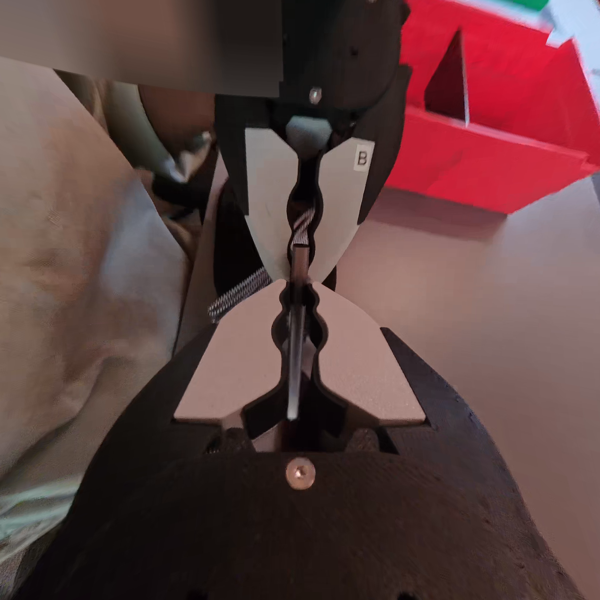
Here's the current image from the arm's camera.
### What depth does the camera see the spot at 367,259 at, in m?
about 0.295 m

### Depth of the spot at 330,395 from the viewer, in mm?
about 70 mm

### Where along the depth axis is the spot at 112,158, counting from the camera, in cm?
about 21.3 cm

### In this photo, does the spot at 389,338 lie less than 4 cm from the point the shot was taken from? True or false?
false

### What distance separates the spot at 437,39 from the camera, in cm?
about 33.0 cm

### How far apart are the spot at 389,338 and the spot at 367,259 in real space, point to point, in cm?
about 21.9 cm

